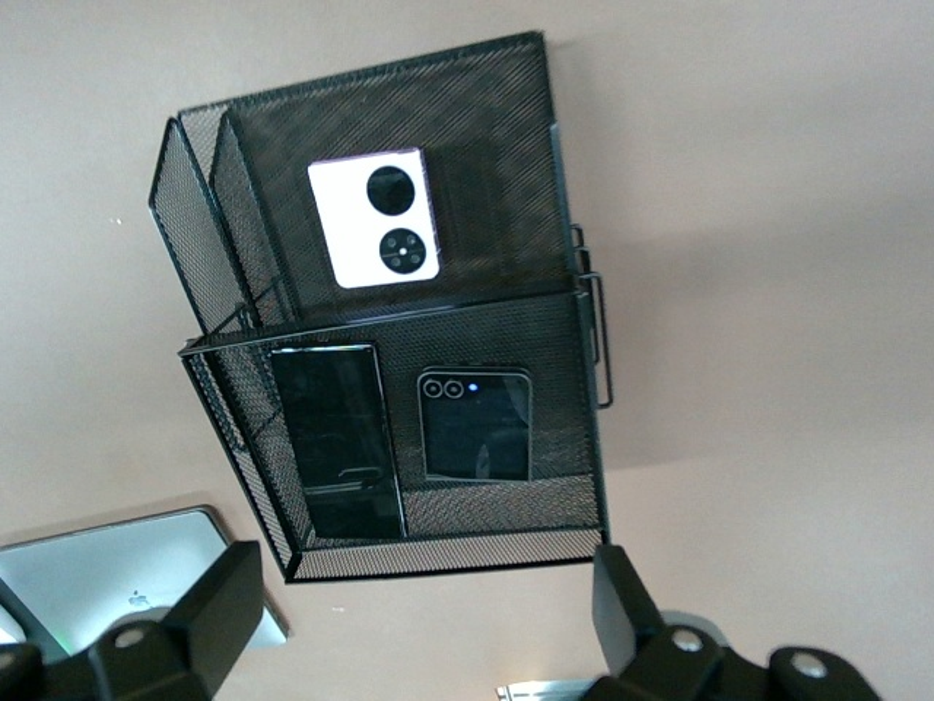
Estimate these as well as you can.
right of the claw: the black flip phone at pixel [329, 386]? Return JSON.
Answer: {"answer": false}
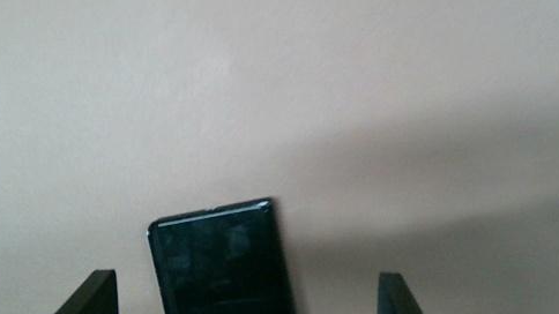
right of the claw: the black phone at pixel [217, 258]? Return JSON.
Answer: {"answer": false}
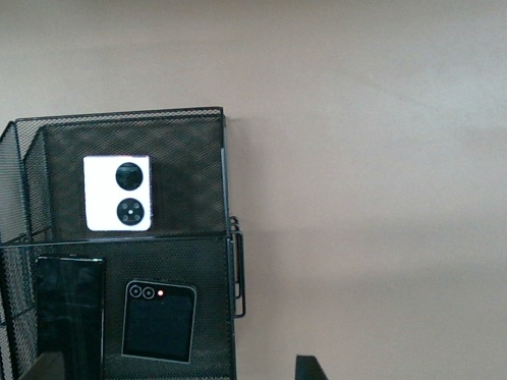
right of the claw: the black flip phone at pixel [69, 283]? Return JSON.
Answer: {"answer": false}
